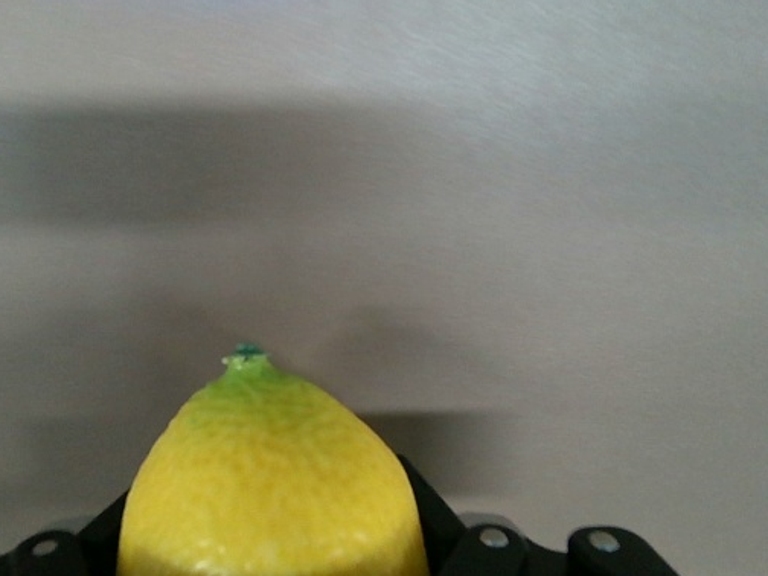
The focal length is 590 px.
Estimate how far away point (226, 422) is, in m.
0.108
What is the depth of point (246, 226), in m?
0.149
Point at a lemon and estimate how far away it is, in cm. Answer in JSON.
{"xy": [270, 508], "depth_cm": 9.4}
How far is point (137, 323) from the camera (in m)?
0.156
